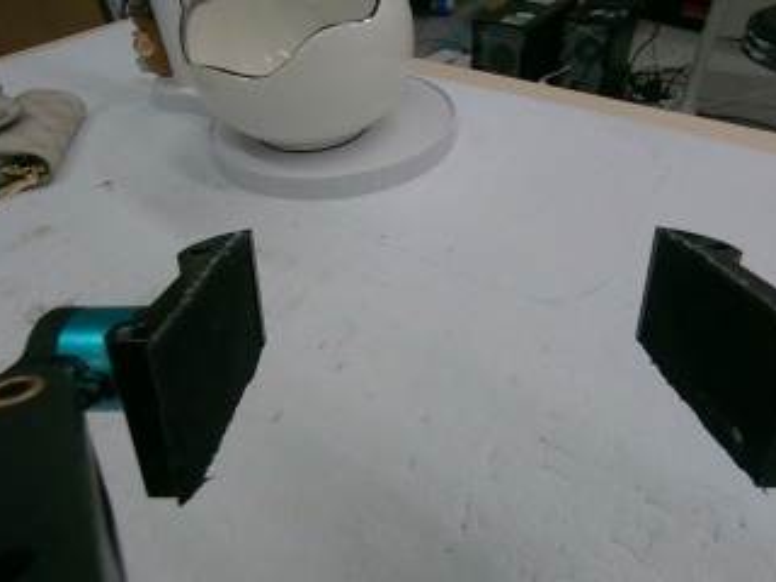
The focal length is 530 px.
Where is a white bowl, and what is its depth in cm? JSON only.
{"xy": [301, 61], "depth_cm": 26.0}
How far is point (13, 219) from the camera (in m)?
0.306
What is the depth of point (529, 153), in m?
0.337
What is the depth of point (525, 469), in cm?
18.1
